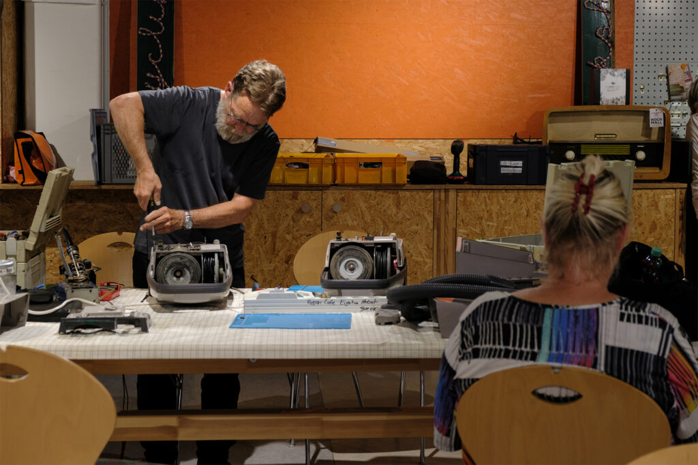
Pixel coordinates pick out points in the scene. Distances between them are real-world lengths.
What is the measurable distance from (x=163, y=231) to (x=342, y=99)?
2684 mm

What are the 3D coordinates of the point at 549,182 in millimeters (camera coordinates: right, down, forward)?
(695, -173, 2412)

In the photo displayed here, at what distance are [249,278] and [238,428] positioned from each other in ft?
7.93

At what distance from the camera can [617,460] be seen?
127 centimetres

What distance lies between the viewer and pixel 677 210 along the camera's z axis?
4.50 meters

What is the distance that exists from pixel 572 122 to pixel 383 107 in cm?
130

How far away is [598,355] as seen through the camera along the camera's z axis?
1.30m

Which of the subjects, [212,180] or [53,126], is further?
[53,126]

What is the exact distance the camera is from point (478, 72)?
5000mm

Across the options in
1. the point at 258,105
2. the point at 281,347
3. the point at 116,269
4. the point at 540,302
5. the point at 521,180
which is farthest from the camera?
the point at 521,180

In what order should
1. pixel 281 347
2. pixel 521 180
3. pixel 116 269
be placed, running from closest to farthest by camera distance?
pixel 281 347
pixel 116 269
pixel 521 180

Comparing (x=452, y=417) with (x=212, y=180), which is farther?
(x=212, y=180)

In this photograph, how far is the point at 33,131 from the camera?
4.44m

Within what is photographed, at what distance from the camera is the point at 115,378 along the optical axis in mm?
3914

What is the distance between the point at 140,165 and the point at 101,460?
3.93 feet

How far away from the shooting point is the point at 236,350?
1.89 metres

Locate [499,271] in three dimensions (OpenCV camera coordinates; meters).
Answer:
(0.51, 0.13, 2.32)

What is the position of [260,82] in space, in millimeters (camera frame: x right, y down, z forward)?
(-331, -562, 2602)

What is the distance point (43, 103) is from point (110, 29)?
740mm

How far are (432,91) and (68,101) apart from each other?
8.10 ft

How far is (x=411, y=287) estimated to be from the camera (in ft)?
6.66

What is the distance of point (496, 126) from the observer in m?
5.03

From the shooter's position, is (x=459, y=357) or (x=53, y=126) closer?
(x=459, y=357)
